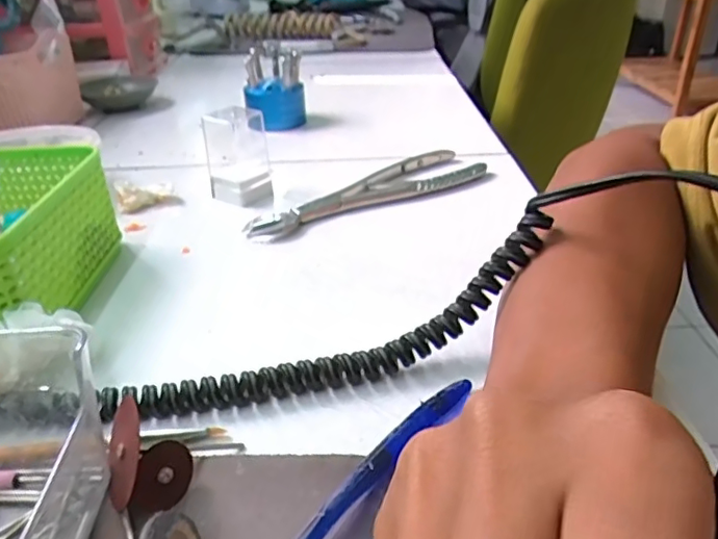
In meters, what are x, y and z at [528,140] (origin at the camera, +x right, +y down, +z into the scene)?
(0.324, -0.246, 1.124)

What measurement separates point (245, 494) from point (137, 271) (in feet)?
0.62

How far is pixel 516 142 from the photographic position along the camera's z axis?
1.13 m

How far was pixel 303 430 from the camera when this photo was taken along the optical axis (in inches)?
9.40

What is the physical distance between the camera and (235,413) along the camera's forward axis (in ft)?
0.81

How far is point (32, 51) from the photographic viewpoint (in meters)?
0.55

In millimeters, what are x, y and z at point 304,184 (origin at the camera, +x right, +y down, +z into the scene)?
(-48, -74, 514)

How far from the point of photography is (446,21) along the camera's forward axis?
2.13 metres

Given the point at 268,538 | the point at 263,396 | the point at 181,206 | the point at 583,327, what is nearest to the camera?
the point at 268,538

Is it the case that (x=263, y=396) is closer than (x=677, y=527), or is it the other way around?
(x=677, y=527)

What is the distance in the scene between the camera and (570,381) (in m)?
0.19

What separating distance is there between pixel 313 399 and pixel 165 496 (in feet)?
0.24

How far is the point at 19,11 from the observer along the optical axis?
58.5 centimetres

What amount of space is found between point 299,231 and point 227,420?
0.17 m

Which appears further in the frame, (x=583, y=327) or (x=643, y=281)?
(x=643, y=281)

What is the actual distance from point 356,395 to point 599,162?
18.3 centimetres

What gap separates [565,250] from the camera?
0.837ft

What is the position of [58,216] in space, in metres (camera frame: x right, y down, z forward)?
(-0.153, -0.027, 0.299)

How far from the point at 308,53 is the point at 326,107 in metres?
0.15

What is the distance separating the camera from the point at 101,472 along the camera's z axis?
0.21 m

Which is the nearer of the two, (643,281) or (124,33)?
(643,281)

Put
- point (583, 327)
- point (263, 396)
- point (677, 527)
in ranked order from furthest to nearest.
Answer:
1. point (263, 396)
2. point (583, 327)
3. point (677, 527)

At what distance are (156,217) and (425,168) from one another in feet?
0.68
